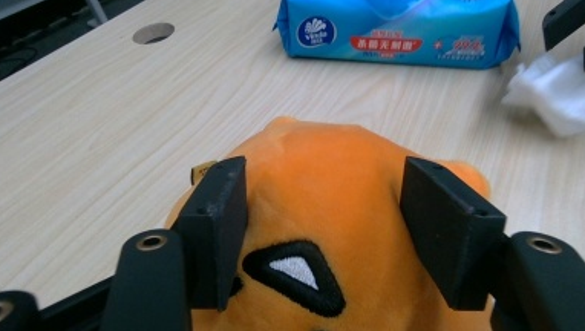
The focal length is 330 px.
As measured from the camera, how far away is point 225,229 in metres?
0.076

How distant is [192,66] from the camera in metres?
0.336

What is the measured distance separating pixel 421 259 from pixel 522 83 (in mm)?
189

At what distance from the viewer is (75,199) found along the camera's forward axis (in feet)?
0.790

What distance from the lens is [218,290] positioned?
0.072 meters

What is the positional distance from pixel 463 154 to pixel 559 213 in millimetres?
66

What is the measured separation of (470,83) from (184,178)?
24.8 cm

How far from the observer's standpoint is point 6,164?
271mm

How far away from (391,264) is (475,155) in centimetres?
17.9

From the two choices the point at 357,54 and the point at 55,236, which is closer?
the point at 55,236

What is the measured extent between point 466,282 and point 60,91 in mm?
389

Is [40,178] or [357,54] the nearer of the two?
[40,178]

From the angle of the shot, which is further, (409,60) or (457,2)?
(409,60)

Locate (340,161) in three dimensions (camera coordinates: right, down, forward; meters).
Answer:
(0.015, -0.001, 0.104)

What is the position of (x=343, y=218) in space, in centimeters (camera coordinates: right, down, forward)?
(1.4, 1.5, 9.2)

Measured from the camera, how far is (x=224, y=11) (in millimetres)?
409

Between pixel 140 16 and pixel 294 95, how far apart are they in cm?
27.3

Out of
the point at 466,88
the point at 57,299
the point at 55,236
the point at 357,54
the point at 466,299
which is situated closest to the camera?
the point at 466,299

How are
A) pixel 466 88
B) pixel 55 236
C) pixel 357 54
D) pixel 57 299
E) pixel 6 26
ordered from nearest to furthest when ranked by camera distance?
1. pixel 57 299
2. pixel 55 236
3. pixel 466 88
4. pixel 357 54
5. pixel 6 26

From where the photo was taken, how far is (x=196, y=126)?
0.279 m

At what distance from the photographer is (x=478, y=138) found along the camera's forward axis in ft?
0.795

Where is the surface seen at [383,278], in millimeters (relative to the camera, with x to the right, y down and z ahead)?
(24, 30, 88)

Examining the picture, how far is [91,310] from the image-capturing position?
0.206 ft
